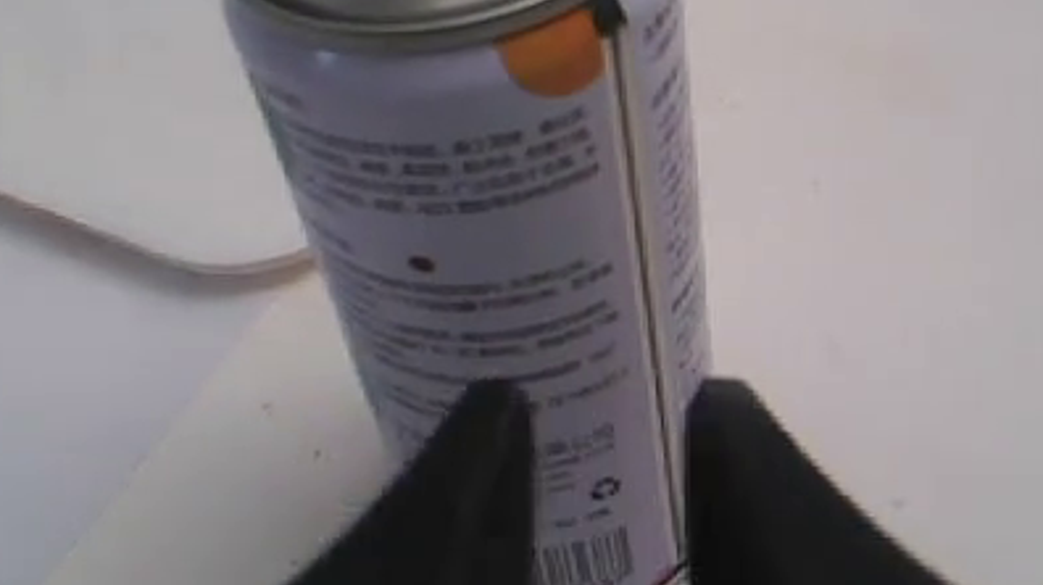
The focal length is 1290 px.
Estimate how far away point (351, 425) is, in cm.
28.1
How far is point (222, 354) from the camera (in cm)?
29.8
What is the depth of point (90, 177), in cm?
34.5
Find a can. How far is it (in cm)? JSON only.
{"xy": [459, 135], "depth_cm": 15.4}
